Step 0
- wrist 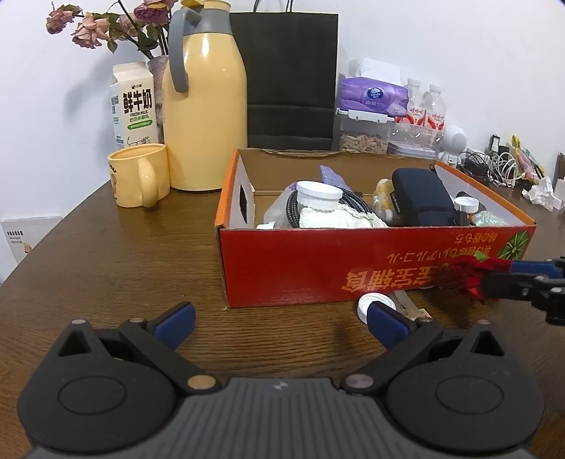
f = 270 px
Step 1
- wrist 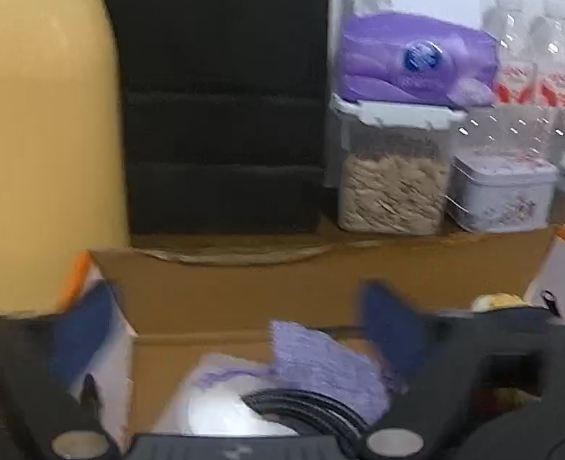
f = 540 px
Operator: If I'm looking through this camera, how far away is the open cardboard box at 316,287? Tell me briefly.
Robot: Roughly 34.0 centimeters.
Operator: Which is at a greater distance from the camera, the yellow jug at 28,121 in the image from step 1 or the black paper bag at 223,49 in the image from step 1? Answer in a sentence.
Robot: The black paper bag, it's more distant.
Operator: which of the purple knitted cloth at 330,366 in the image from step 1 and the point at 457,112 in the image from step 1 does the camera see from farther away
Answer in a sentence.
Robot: The point at 457,112 in the image from step 1 lies farther out.
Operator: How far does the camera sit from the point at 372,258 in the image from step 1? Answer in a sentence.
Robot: That's 33.7 centimeters.
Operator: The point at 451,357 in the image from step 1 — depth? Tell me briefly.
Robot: Somewhere near 8.6 centimeters.
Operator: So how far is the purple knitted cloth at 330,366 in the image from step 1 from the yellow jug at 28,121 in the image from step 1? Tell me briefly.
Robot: Straight line: 22.4 centimeters.
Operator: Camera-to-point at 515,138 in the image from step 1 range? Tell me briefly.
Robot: Roughly 56.4 centimeters from the viewpoint.
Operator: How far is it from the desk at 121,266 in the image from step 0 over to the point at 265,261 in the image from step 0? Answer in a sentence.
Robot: I get 16.6 centimeters.
